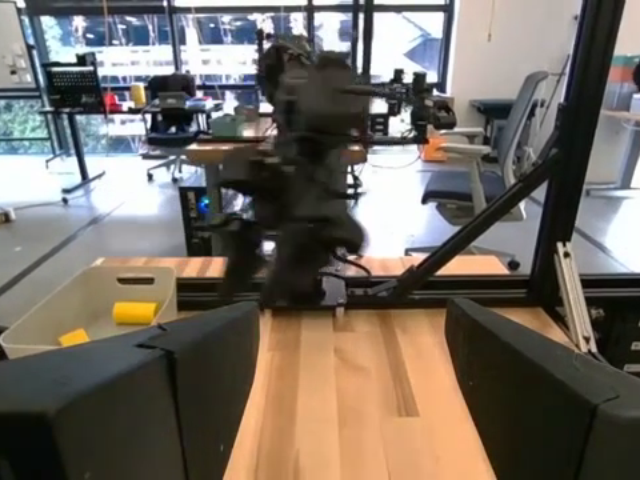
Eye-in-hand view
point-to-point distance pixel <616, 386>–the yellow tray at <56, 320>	612mm
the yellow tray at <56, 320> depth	537mm
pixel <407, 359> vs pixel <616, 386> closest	Pixel <616, 386>
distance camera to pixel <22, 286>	2298mm
